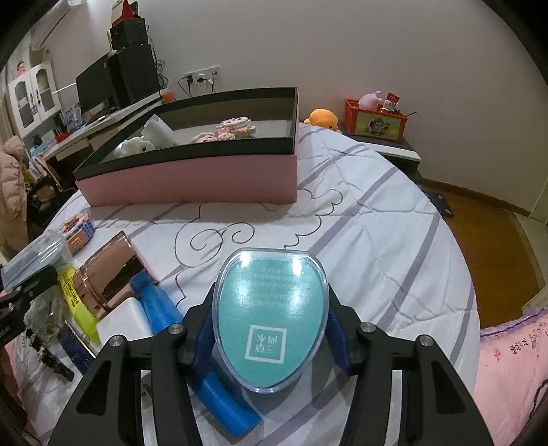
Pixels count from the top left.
Tell me the distance between the camera and the surface at (251, 295). No need to be exact. Don't use digits.
Ninety-two millimetres.
Judging by depth only, is the surface at (380, 127) nearer to the viewer than the surface at (445, 271)?
No.
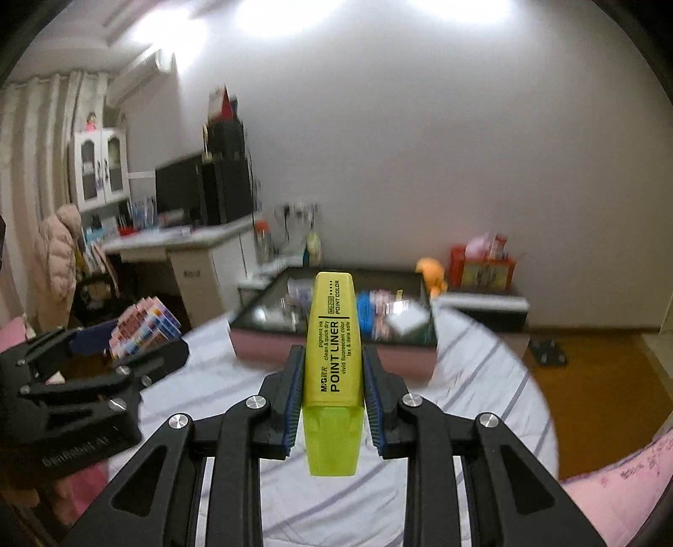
Tell me the distance between the camera and the surface at (226, 229). No need to be exact. Don't use digits.
One thousand one hundred eighty-six millimetres.
Judging by depth only, is the surface at (186, 253) nearer to the viewer than the surface at (316, 206)?
Yes.
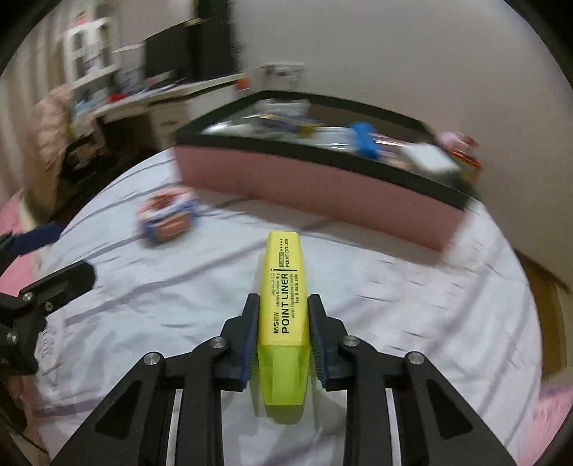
Tell me the distance between the camera and the surface at (449, 174). No need to be exact. Don't use digits.
One hundred forty-one millimetres.
Judging by depth only, is the surface at (274, 376) nearer to the viewer than the surface at (431, 327)?
Yes.
